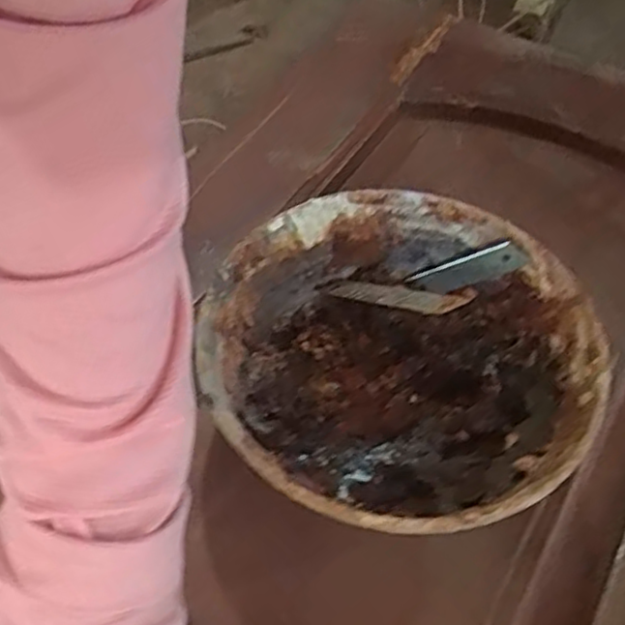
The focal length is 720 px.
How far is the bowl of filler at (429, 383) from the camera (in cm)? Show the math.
Opposite edges: (195, 364), (611, 364)
Actual size ≈ 23.8 cm
Size in pixels = 611 - 195 = 416 px
Distance = focal length * actual size / size in pixels = 720 * 23.8 / 416 = 41.2 cm
